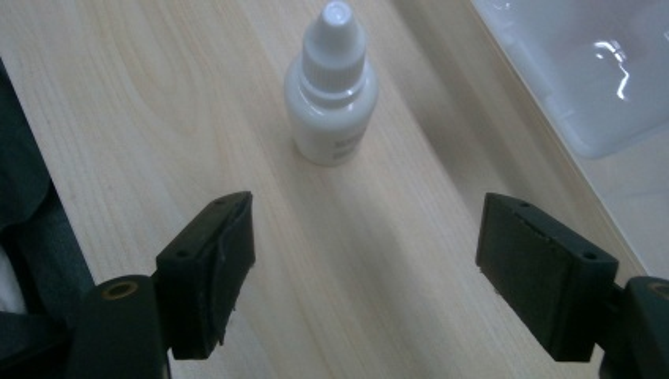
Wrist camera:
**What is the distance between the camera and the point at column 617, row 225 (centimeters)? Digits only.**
15.6

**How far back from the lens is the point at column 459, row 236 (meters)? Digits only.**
0.153

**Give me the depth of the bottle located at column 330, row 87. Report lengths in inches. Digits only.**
3.7

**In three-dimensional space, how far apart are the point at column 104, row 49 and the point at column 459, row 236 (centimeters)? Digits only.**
18.6

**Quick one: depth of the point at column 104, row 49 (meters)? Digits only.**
0.161

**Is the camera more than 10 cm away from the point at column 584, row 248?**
No.

